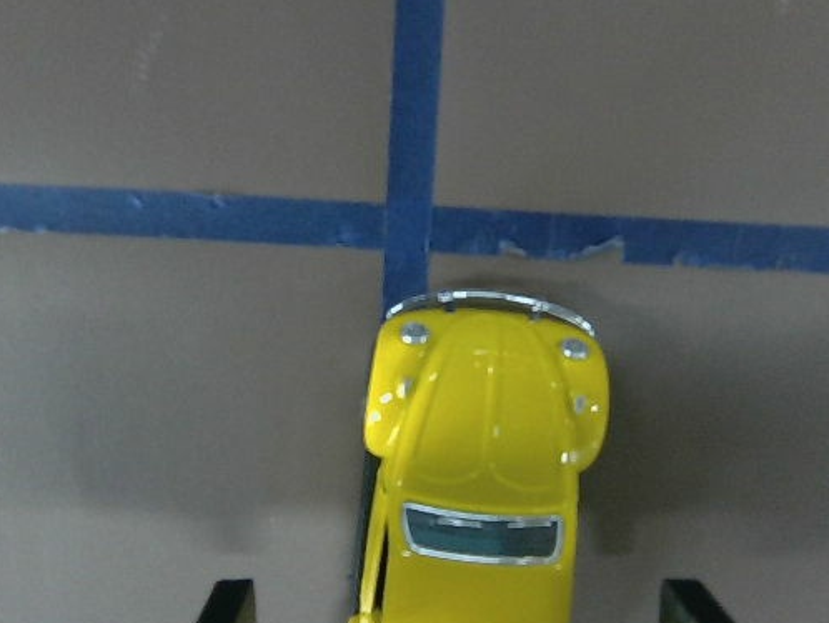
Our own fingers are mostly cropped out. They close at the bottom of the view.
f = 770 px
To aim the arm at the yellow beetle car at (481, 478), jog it 3 mm right and 34 mm up.
